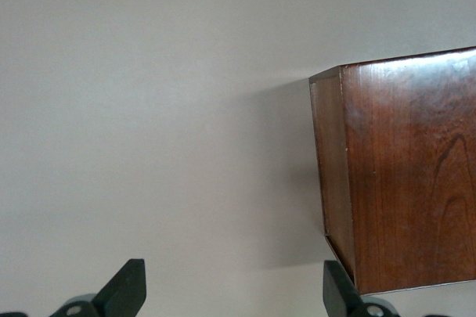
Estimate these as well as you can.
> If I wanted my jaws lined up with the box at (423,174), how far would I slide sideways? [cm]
Maybe 25.1 centimeters right.
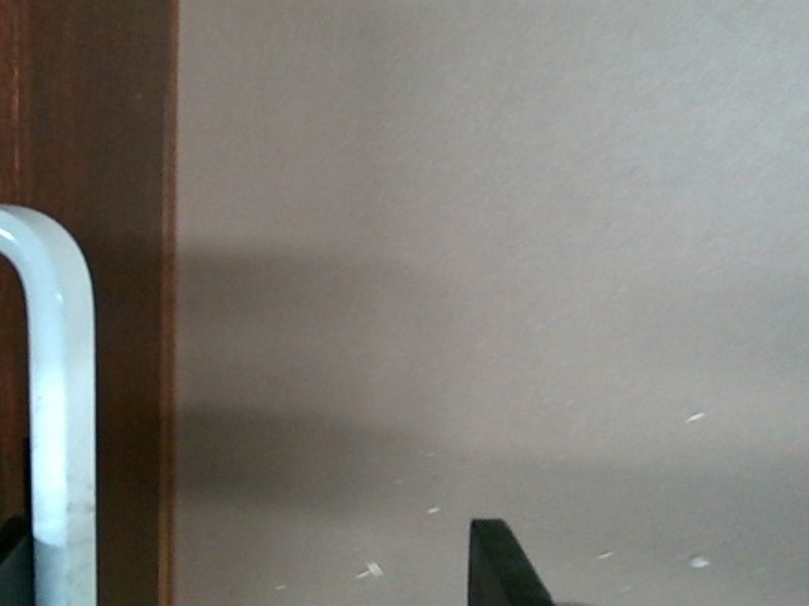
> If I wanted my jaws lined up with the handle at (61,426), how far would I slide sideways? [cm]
Maybe 3.2 centimeters left.
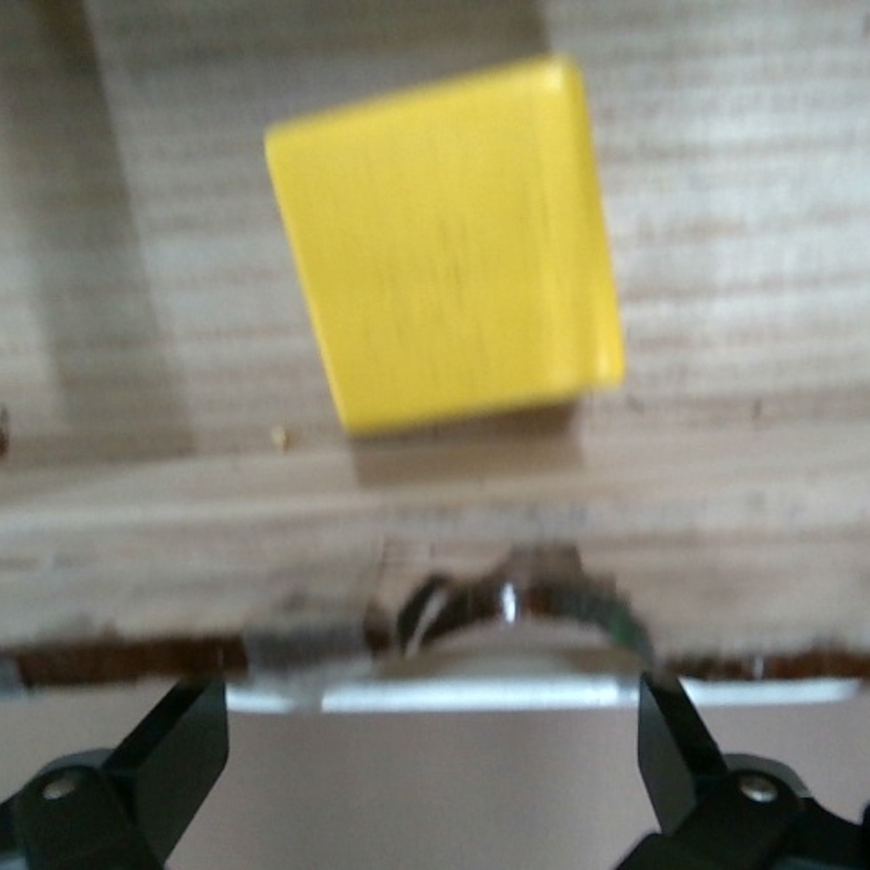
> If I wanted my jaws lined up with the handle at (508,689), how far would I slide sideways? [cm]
Maybe 1.6 centimeters right.
